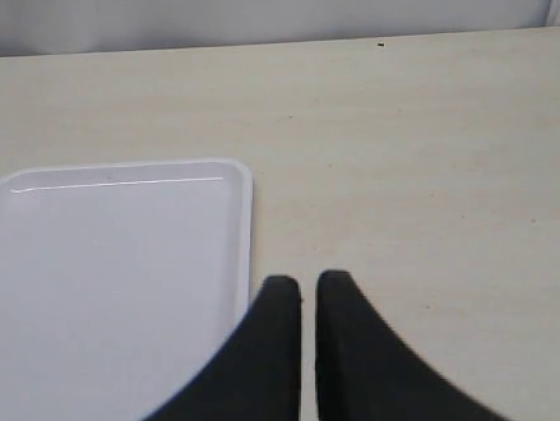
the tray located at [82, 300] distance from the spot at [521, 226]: 0.29 metres
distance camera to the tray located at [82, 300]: 0.39 metres
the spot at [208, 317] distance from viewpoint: 0.38 metres
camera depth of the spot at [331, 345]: 0.09 metres
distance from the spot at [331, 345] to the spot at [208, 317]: 0.29 metres
